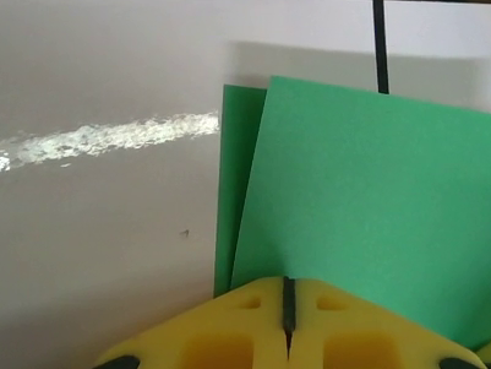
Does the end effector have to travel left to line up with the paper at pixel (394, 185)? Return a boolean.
False

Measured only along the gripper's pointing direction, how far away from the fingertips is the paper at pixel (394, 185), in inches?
0.8 inches.

